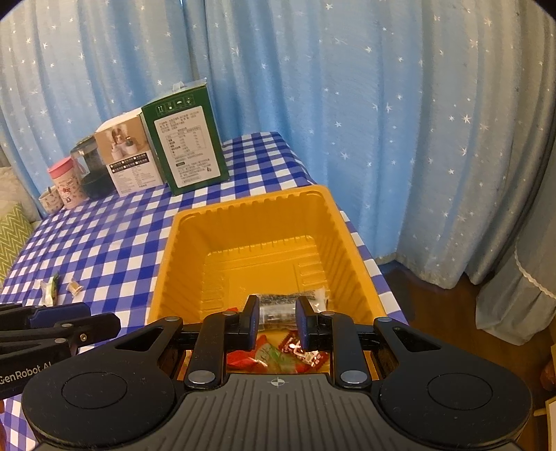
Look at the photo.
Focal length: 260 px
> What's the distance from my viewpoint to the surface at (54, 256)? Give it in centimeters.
42.3 centimeters.
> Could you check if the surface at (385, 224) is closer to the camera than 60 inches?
Yes.
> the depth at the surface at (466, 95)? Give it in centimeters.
53.6 centimeters.
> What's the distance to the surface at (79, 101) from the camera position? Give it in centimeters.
64.6 centimeters.
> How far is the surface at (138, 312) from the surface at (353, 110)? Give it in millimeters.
741 millimeters.
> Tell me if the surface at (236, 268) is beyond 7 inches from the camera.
Yes.
